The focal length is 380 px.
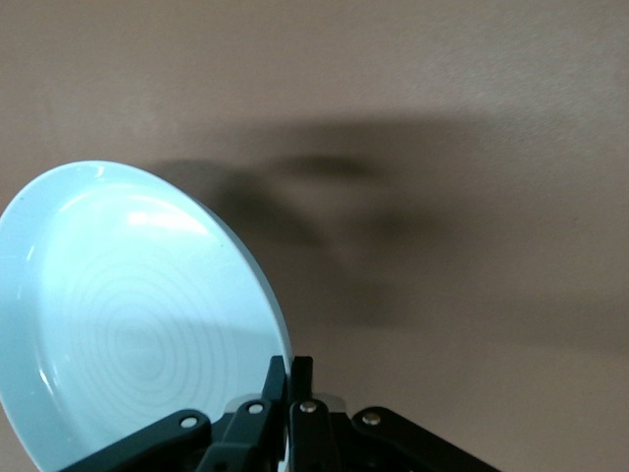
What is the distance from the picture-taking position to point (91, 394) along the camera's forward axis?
20.7 cm

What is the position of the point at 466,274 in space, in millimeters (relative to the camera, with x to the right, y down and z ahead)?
(83, 21, 208)

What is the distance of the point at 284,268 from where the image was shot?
9.47 inches

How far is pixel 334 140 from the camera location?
211mm

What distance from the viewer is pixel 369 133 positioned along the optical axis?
20.5 centimetres

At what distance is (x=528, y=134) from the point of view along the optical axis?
18.3cm

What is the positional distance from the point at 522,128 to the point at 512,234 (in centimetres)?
5.3

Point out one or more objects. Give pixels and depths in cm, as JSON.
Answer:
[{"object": "plate", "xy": [126, 316], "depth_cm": 18.9}]

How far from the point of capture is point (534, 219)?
0.628 ft

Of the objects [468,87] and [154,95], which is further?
[154,95]

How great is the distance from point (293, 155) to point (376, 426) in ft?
0.51

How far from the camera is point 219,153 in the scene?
233 millimetres

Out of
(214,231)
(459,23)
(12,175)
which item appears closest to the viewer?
(214,231)

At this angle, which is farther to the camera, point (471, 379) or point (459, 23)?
point (471, 379)

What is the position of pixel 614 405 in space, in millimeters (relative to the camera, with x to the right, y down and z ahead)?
(162, 91, 203)

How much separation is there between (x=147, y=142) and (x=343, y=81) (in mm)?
132

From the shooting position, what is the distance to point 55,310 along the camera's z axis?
0.20 m

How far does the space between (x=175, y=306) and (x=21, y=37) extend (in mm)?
222
